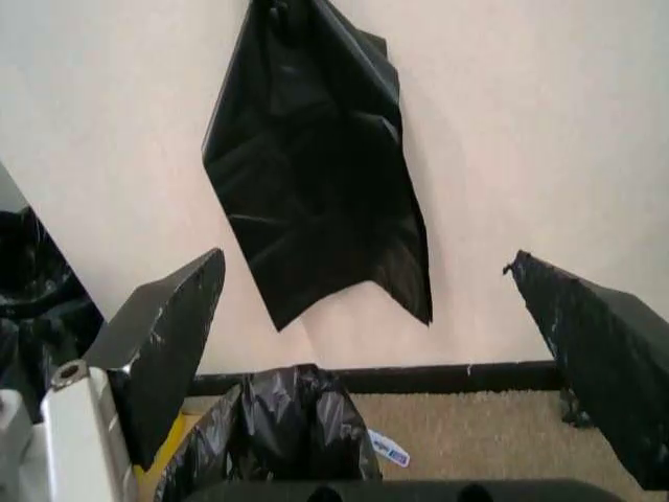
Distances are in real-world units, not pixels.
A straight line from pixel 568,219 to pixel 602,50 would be 16.1 cm long.
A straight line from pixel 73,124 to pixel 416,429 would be 70.9 cm long.
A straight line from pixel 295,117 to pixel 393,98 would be 15.4 cm long.
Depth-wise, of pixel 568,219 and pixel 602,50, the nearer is pixel 602,50.
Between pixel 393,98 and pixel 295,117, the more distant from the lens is pixel 295,117.
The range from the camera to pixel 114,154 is 55.6 cm.
